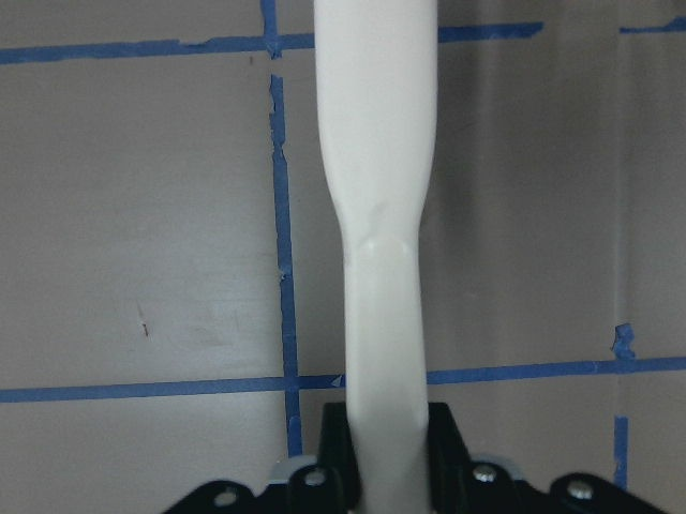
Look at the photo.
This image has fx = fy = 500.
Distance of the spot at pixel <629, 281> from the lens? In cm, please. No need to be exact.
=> 35 centimetres
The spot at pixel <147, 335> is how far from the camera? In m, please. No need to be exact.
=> 0.36 metres
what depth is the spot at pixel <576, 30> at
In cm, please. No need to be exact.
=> 34 centimetres
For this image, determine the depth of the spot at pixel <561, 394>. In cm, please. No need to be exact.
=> 36 centimetres
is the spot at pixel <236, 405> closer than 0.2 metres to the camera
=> no
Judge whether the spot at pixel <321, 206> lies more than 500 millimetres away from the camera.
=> no
